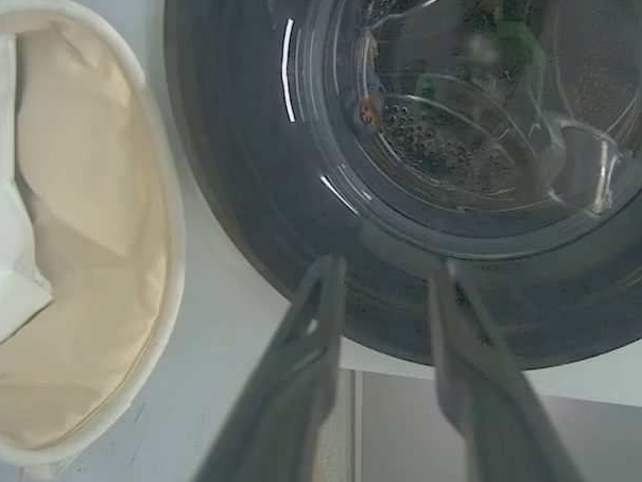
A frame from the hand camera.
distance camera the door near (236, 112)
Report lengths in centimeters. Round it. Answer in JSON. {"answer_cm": 43}
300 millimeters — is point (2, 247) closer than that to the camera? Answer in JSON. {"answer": false}
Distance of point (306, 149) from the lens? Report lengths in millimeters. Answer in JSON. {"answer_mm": 464}
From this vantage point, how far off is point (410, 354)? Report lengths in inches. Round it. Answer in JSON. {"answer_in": 18}
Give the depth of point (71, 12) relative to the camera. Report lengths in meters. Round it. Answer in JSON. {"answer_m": 0.37}
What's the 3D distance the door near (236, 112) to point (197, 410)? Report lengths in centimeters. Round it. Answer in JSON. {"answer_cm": 79}
